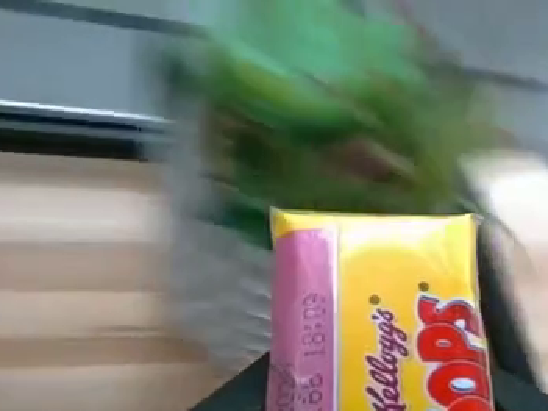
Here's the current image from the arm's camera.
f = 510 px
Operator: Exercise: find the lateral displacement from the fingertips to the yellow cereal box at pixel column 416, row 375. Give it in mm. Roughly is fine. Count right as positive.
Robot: +3
